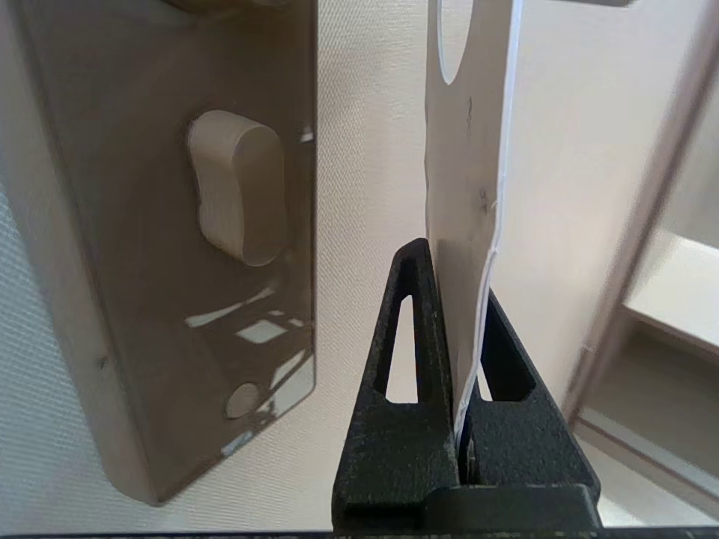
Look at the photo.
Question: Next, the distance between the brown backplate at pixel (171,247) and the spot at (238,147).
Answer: 0.033 meters

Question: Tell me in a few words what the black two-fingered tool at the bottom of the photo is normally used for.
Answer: Gripping and holding objects

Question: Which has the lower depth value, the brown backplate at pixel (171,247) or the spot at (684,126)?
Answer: the brown backplate at pixel (171,247)

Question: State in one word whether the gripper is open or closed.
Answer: Closed

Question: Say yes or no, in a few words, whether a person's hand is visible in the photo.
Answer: No, no hand visible

